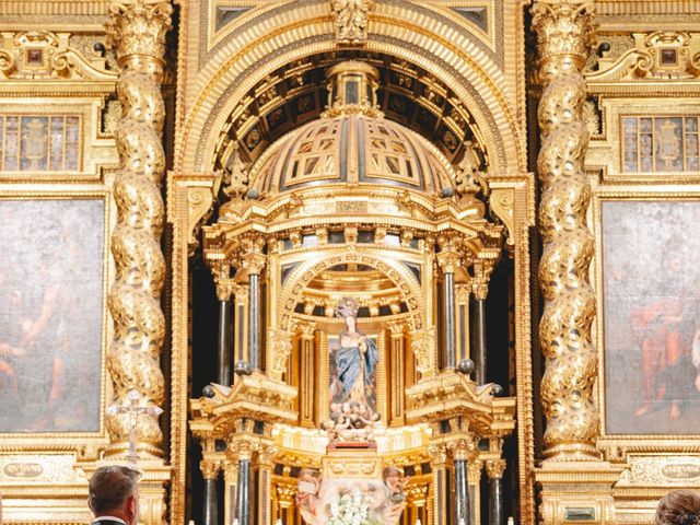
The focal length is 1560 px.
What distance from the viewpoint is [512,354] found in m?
19.9

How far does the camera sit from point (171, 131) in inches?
810

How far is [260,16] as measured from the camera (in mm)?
20516

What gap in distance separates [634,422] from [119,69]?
26.5ft

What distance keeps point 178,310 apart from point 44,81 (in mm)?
3545

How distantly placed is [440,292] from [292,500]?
10.7 feet

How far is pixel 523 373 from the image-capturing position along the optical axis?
19.5m

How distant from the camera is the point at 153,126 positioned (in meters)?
19.8

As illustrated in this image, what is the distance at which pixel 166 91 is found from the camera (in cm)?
2078

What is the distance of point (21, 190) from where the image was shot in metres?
20.1

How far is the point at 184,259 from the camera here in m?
19.8

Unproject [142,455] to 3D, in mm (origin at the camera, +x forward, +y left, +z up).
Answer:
(18234, 2422, -2256)

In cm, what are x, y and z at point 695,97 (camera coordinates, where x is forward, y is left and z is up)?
(2039, -451, 215)

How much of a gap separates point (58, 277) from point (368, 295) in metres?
3.98

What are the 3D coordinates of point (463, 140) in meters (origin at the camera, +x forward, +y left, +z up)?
(20.91, -1.52, 1.63)

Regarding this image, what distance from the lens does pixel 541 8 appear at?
20.2 metres

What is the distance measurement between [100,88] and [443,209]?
4.88 metres

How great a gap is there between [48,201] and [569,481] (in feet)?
24.7
